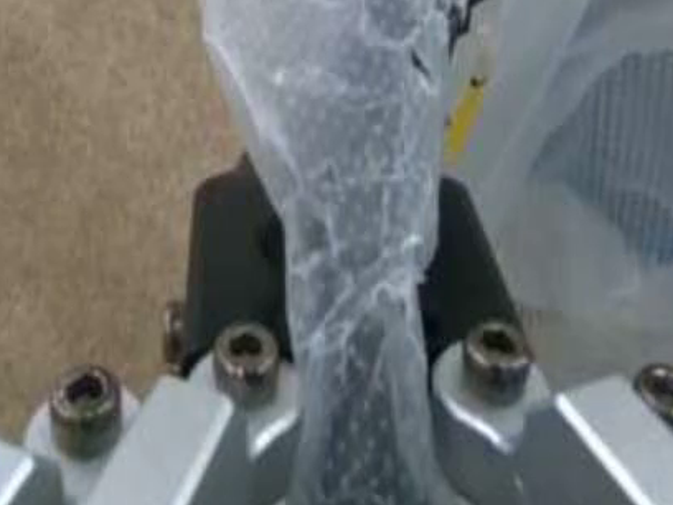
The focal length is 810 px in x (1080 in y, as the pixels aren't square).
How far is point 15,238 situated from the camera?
43.2 centimetres

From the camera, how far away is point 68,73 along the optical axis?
0.495 m

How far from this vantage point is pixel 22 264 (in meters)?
0.427

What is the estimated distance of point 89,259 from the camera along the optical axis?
17.42 inches

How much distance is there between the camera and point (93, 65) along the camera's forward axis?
1.656 feet
